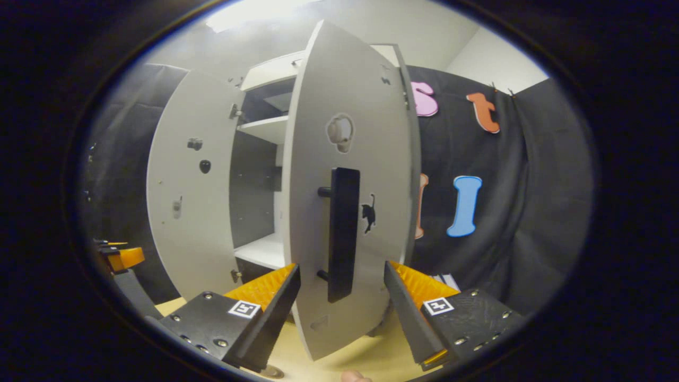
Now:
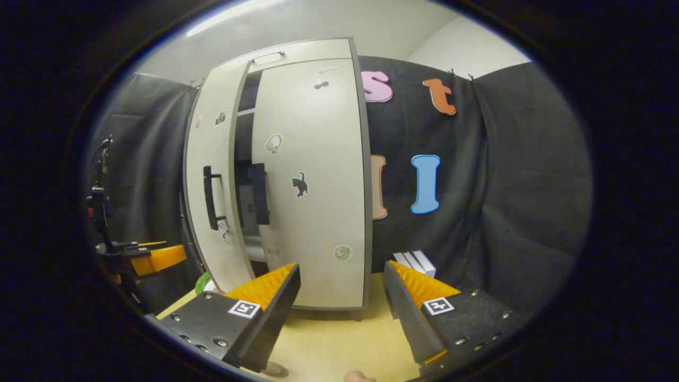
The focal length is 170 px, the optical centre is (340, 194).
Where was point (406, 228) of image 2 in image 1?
[440, 251]
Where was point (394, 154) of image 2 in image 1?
[438, 174]
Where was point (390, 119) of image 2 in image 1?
[435, 135]
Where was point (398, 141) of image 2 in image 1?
[442, 160]
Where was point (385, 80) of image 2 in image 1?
[429, 93]
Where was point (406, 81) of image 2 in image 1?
[450, 94]
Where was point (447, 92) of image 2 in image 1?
[491, 108]
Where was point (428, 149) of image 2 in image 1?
[471, 170]
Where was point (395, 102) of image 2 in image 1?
[440, 117]
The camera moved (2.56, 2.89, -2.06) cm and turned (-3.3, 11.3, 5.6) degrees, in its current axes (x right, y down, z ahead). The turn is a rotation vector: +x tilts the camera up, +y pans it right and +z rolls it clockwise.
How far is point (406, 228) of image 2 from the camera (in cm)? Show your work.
Match in image 1: (440, 251)
Lens distortion: too large to triangulate
Depth ~ 77.5 cm
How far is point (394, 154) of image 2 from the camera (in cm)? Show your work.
Match in image 1: (438, 174)
Lens distortion: too large to triangulate
Depth ~ 71.2 cm
